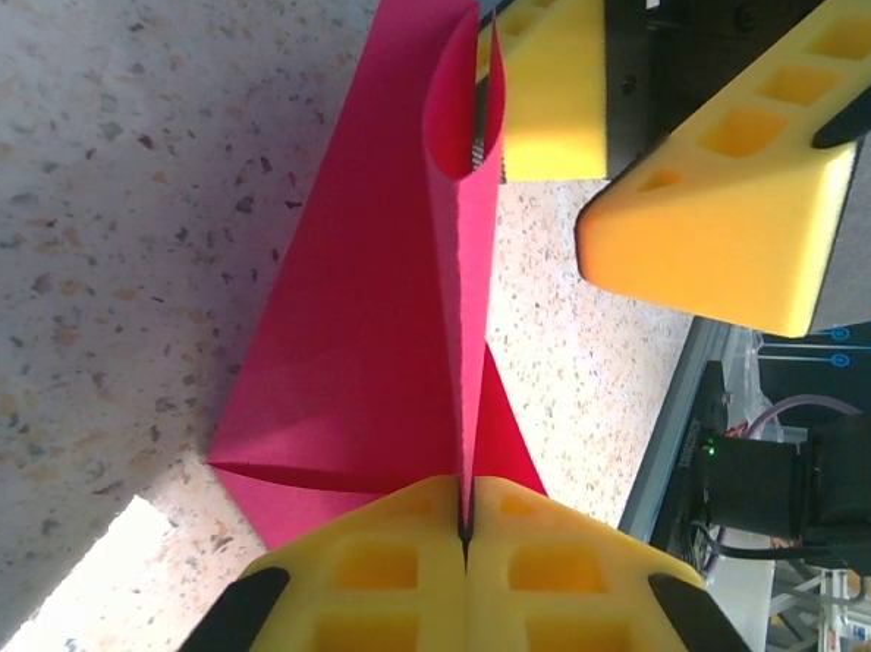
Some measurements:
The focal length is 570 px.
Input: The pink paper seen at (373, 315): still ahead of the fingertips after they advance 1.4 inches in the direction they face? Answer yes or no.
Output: no
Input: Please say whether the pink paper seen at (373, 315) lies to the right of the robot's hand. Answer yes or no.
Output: no
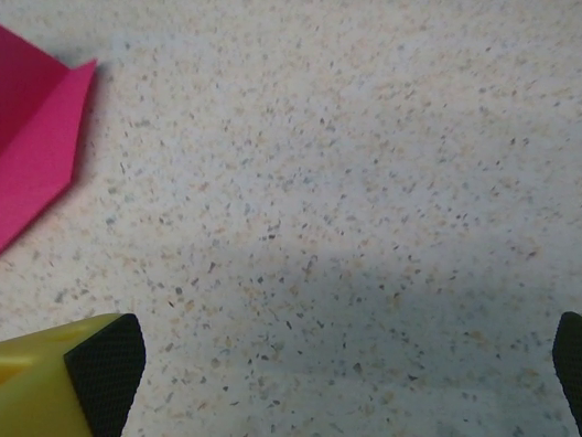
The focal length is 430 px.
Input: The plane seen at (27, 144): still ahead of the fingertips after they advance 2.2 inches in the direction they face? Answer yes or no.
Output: yes
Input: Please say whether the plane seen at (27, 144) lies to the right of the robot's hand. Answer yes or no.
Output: no
